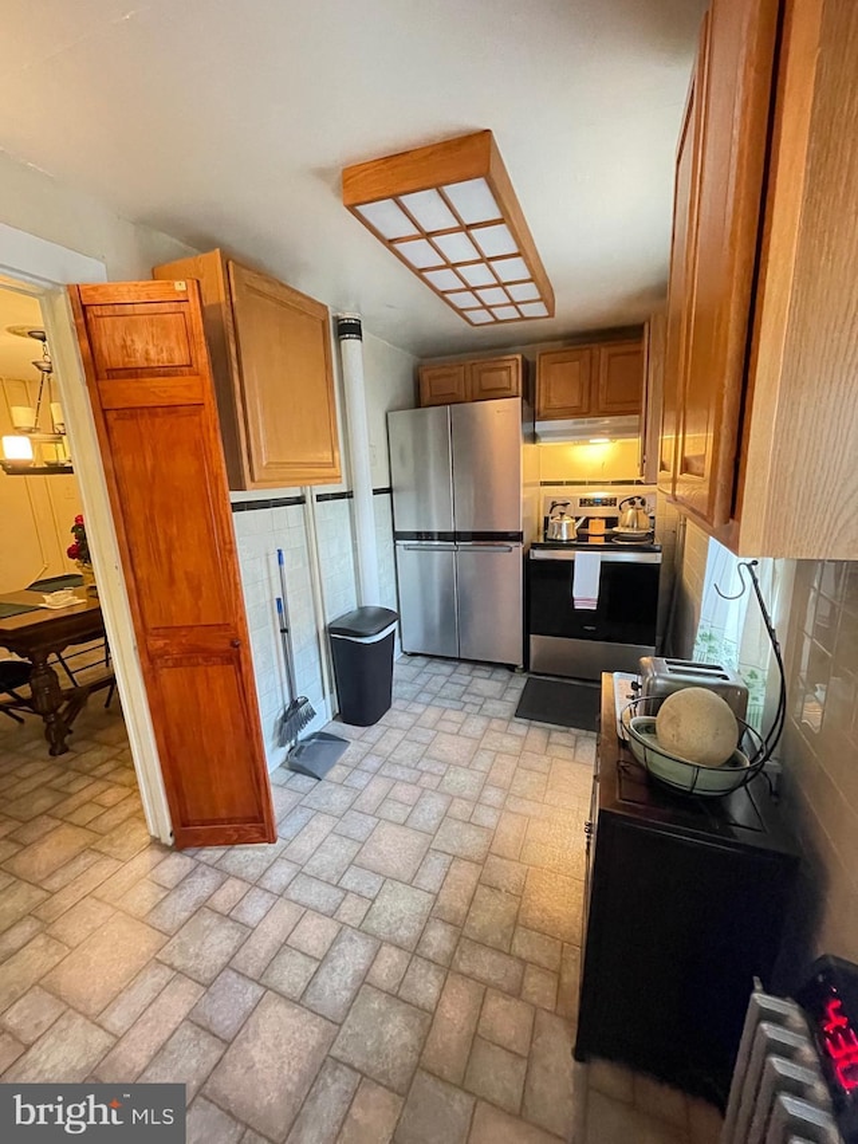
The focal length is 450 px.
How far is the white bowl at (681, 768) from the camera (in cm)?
97.9
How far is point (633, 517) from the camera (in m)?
3.316
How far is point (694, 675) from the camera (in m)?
1.278
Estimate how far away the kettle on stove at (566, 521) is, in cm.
325.2
